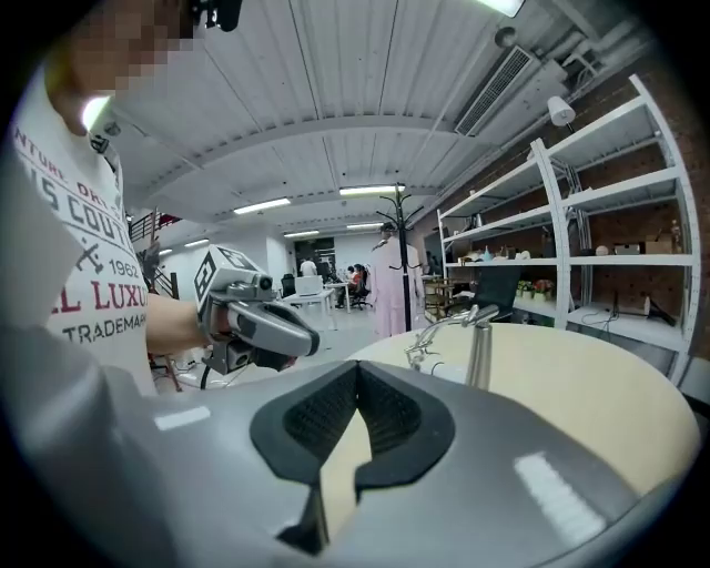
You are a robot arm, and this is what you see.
Operator: How far is the point at (x=365, y=332) from me, looking through this camera (metres)? No need to be exact. Use a full sentence.
Robot: The z-distance from the camera to the point at (x=365, y=332) is 2.8 meters.
Operator: Depth to the point at (x=325, y=138), please. Report lengths in metres. No need to be exact. Use a full sentence.
Robot: The depth of the point at (x=325, y=138) is 1.8 meters.
Operator: which one is more distant the point at (x=236, y=190) or the point at (x=250, y=290)
Use a full sentence.
Robot: Comparing the point at (x=236, y=190) with the point at (x=250, y=290), the object at greater depth is the point at (x=236, y=190).
Operator: What's the distance to the point at (x=359, y=298) from the camera position (metres)? No need to be exact. Use a full sentence.
Robot: The point at (x=359, y=298) appears at a camera distance of 4.5 meters.
Operator: Verify: the point at (x=266, y=344) has smaller depth from the camera than the point at (x=355, y=172).
Robot: yes
Operator: What's the 3D distance the point at (x=236, y=190) to the point at (x=266, y=344) (metres)? No need to be exact. Use a full sentence.
Robot: The estimated distance from the point at (x=266, y=344) to the point at (x=236, y=190) is 3.8 meters.
